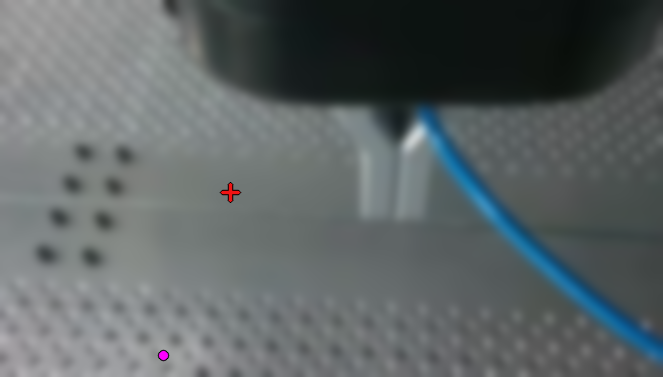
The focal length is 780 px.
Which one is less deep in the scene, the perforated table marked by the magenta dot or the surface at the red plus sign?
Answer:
The perforated table marked by the magenta dot.
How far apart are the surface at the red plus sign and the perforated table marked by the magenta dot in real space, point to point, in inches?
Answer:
5.1 inches.
